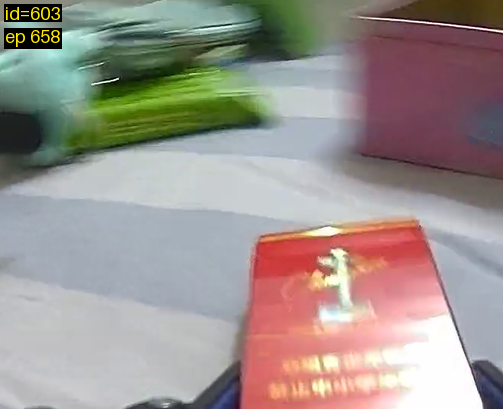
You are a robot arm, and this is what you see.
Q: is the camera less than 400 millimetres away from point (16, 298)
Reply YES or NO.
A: YES
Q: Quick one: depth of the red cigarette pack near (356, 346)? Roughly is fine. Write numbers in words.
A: one hundred sixteen millimetres
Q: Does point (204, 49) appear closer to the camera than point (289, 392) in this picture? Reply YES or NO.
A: NO
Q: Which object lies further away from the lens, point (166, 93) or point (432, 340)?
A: point (166, 93)
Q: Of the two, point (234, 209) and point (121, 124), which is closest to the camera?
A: point (234, 209)
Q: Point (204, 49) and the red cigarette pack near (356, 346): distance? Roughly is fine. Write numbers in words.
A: two hundred ninety-seven millimetres
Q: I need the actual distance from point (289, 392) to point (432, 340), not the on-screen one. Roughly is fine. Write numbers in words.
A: thirty-two millimetres
